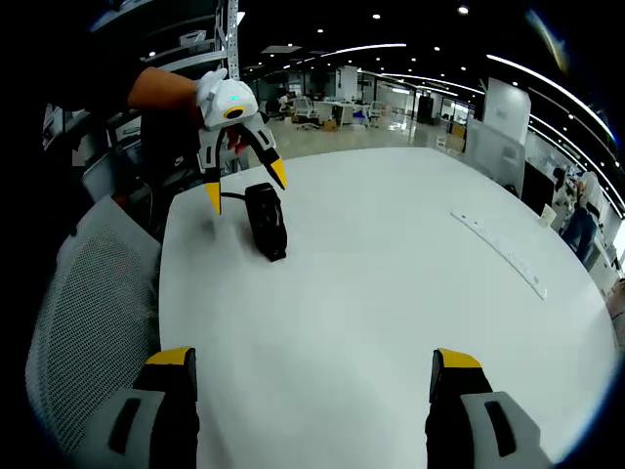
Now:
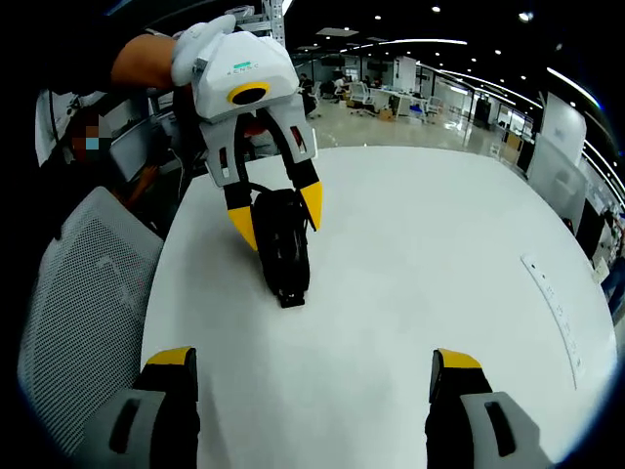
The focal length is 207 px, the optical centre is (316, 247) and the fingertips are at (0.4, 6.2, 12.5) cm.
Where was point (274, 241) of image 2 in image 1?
[262, 209]
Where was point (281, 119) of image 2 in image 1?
[250, 127]
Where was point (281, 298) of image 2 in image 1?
[269, 255]
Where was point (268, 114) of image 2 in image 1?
[242, 125]
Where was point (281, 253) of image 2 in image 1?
[269, 218]
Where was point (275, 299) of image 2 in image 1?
[264, 257]
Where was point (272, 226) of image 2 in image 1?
[258, 197]
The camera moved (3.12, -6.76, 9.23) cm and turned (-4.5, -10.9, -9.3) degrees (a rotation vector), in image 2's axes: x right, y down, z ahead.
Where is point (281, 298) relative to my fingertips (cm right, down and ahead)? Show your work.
Match in image 1: (269, 255)
Lens distortion: small
Without the rotation = (269, 255) rotated by (4.5, 10.9, 9.3) degrees = (310, 234)
Disparity in y = 234 - 298 = -64 px
Pixels from centre = 234 - 247 = -13 px
Depth = (focal length * move down - pixels from centre * move ahead) / disparity = (207 * (-6.76) - (-13) * 9.23) / (-64) = (-1399.32 - (-119.99)) / (-64) = -1279.33 / (-64) = 20.0 cm
Right of the camera ~ -3.4 cm
Down from the camera ~ 5.1 cm
From the fingertips = (right, down, depth) - fingertips = (-3.4, 5.1, 20.0) - (0.4, 6.2, 12.5) = (-3.8, -1.1, 7.5) cm
Between the fingers? no
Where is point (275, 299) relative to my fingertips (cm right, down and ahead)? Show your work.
Match in image 1: (264, 257)
Lens distortion: small
Without the rotation = (264, 257) rotated by (4.5, 10.9, 9.3) degrees = (305, 236)
Disparity in y = 236 - 299 = -63 px
Pixels from centre = 236 - 247 = -11 px
Depth = (focal length * move down - pixels from centre * move ahead) / disparity = (207 * (-6.76) - (-11) * 9.23) / (-63) = (-1399.32 - (-101.53)) / (-63) = -1297.79 / (-63) = 20.6 cm
Right of the camera ~ -4.1 cm
Down from the camera ~ 5.4 cm
From the fingertips = (right, down, depth) - fingertips = (-4.1, 5.4, 20.6) - (0.4, 6.2, 12.5) = (-4.5, -0.8, 8.1) cm
Between the fingers? no
